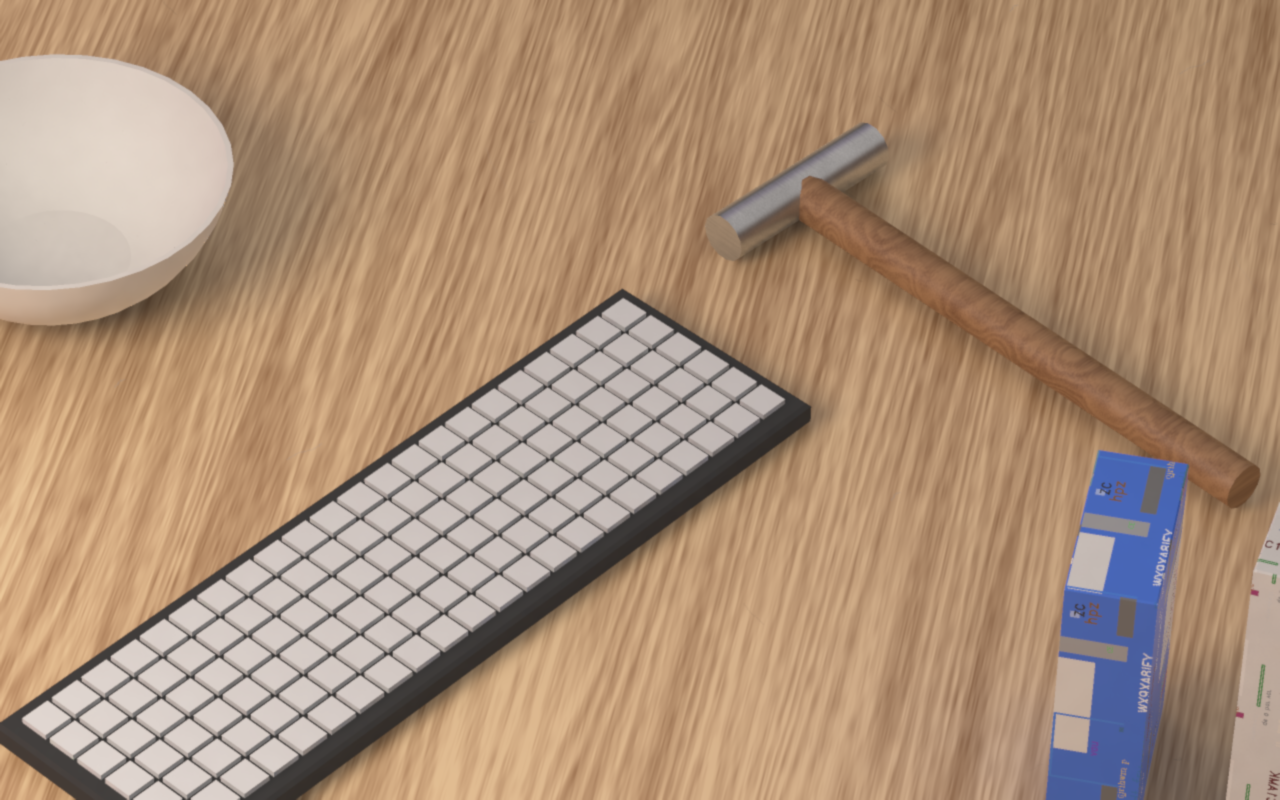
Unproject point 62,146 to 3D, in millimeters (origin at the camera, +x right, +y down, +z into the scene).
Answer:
(-303, -133, 2968)

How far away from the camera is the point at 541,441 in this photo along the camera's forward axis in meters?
2.812

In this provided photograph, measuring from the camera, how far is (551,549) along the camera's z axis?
108.47 inches

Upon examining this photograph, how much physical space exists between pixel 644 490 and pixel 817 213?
227mm

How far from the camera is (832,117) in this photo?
302.9 cm

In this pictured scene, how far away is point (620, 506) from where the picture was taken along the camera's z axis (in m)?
2.778

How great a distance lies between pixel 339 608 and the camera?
2.726 metres

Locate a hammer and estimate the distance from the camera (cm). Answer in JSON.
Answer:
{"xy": [968, 304], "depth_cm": 288.4}

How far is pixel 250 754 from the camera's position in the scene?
2654 millimetres

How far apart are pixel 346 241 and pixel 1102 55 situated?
1.427 ft

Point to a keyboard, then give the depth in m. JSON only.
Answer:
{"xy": [410, 569], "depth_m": 2.744}

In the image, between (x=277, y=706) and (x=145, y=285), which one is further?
(x=145, y=285)

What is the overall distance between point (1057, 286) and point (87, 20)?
559 mm

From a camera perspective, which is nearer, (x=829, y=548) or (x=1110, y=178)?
(x=829, y=548)

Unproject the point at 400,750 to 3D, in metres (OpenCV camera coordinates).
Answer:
(-0.113, 0.166, 2.677)

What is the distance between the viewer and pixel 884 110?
3.034m

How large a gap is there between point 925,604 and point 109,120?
20.78 inches

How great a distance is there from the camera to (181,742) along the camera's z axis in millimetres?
2655
